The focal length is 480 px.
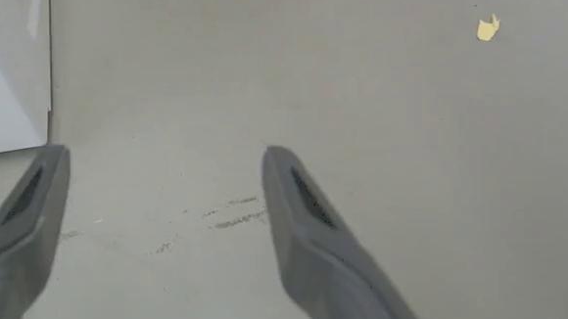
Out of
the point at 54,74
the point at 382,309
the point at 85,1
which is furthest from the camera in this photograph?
the point at 85,1

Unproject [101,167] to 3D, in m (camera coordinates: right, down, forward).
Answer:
(-0.191, 0.010, 0.483)

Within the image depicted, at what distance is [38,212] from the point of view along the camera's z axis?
0.081 m

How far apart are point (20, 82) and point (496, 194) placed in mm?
461

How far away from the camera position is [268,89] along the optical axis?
0.554 metres

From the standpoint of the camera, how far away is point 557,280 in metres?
0.501

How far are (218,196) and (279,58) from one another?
18.7cm

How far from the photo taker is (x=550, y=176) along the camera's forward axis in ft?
1.799

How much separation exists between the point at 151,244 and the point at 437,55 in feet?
1.270

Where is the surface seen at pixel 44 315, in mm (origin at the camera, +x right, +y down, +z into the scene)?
(-217, 147, 412)

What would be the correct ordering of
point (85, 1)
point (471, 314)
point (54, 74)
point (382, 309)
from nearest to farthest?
point (382, 309), point (471, 314), point (54, 74), point (85, 1)

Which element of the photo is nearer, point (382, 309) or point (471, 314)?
point (382, 309)

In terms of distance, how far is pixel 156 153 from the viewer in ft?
1.638

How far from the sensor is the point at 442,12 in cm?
63.2

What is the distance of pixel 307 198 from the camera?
0.099 m

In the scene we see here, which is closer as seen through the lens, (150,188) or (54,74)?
(150,188)

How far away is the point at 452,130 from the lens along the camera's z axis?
1.835ft

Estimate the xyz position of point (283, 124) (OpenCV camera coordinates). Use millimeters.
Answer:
(-2, -38, 537)

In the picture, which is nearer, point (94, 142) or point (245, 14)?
point (94, 142)

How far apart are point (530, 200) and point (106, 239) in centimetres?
41.1

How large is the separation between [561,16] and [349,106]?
28.8 centimetres

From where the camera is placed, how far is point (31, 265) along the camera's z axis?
0.078 m

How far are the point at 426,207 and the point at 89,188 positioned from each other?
334 millimetres
